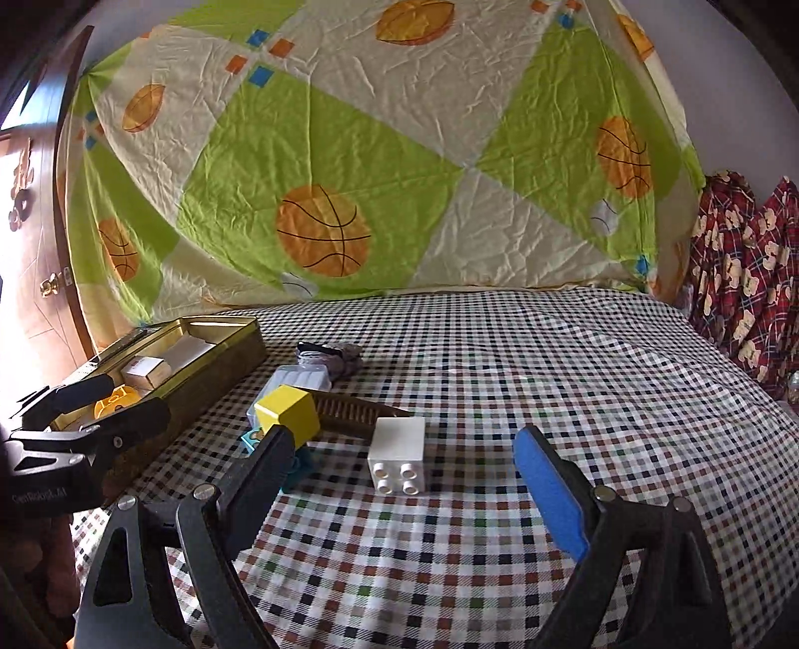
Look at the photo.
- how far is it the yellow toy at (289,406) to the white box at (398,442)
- around 66mm
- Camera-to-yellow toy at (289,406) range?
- around 164mm
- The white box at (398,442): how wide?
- around 31mm
